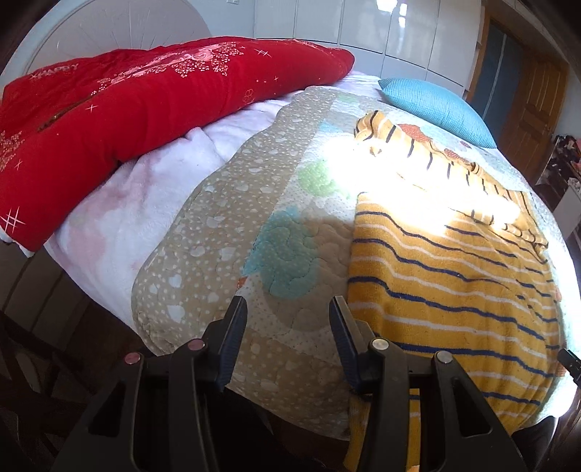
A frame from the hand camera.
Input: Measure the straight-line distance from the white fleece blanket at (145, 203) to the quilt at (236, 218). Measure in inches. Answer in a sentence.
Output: The estimated distance from the quilt at (236, 218) to the white fleece blanket at (145, 203) is 4.6 inches.
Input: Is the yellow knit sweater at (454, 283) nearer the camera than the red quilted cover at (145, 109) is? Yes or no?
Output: Yes.
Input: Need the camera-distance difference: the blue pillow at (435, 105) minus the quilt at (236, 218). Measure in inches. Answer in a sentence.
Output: The difference in camera distance, the blue pillow at (435, 105) minus the quilt at (236, 218), is 10.2 inches.
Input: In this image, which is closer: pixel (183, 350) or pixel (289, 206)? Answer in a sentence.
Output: Out of pixel (183, 350) and pixel (289, 206), closest to the camera is pixel (183, 350).
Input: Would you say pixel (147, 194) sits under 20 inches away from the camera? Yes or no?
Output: Yes.
